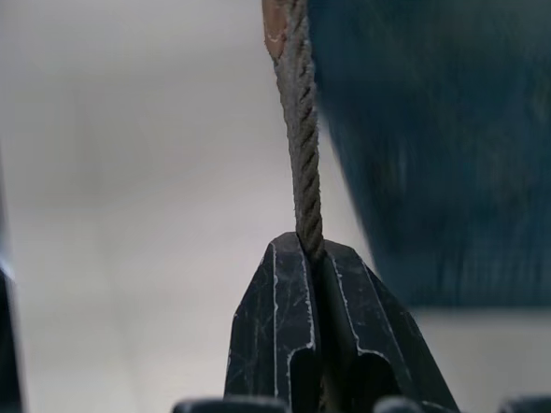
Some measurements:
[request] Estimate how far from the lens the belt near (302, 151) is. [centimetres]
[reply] 7.7 cm.
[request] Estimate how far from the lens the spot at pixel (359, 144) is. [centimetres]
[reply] 15.6 cm.
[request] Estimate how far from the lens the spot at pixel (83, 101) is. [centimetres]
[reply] 20.3 cm.
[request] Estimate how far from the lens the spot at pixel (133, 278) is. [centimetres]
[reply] 17.8 cm.
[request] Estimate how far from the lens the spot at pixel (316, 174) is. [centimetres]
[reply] 7.8 cm.
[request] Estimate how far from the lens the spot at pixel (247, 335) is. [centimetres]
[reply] 6.1 cm.
